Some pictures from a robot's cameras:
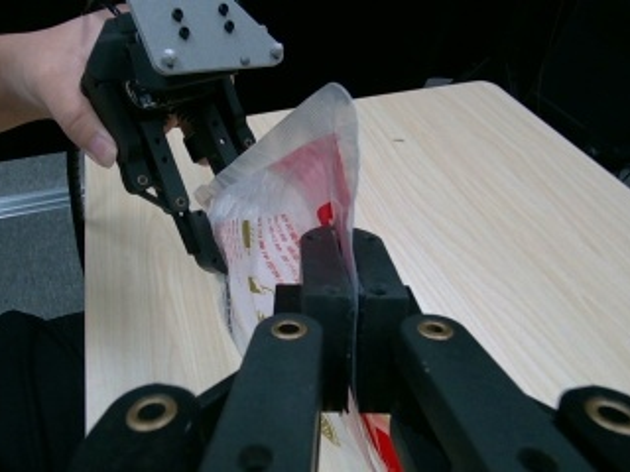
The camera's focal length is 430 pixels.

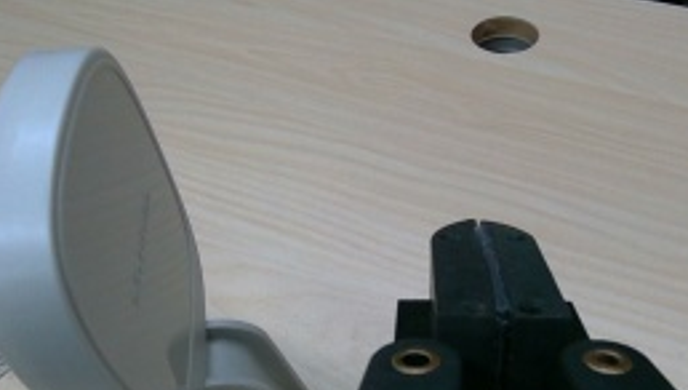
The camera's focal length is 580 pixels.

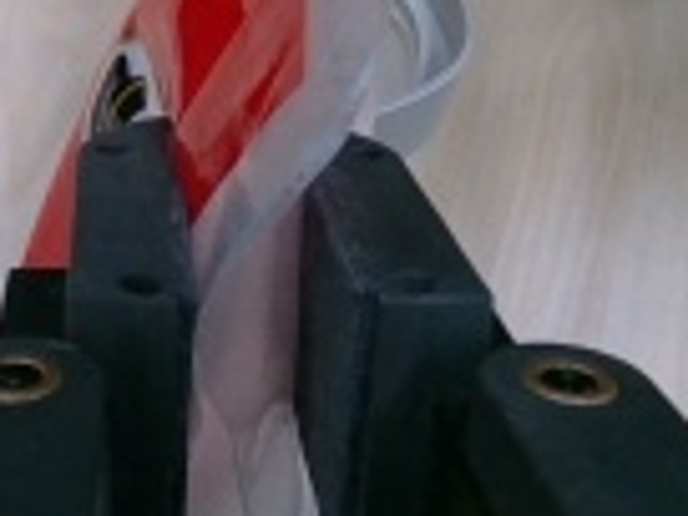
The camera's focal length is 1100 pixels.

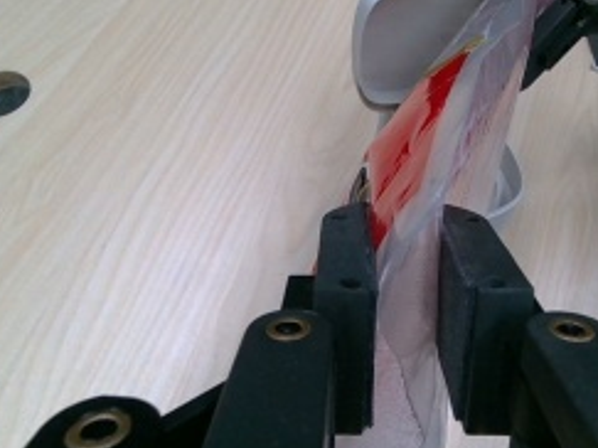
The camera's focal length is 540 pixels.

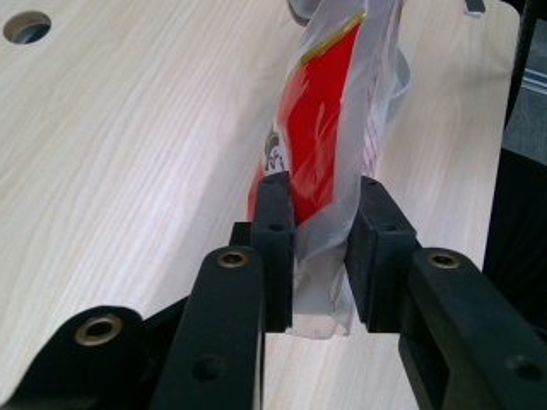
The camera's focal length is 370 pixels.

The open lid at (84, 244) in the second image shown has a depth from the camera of 10.4 cm.
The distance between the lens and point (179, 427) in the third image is 8.7 cm.
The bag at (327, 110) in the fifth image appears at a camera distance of 10.0 cm.
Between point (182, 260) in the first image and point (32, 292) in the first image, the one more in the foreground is point (182, 260) in the first image.
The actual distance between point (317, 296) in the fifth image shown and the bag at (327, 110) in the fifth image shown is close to 5.3 cm.
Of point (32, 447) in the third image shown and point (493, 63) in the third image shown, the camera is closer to point (32, 447) in the third image shown.
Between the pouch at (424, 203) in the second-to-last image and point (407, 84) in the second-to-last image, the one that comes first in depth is the pouch at (424, 203) in the second-to-last image.
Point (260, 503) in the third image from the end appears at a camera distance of 10.7 cm.
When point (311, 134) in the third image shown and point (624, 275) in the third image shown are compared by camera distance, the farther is point (624, 275) in the third image shown.
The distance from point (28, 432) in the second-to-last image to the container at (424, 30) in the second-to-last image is 31.6 cm.
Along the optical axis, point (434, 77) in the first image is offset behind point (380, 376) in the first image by 148.9 cm.
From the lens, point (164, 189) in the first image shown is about 21.9 cm away.
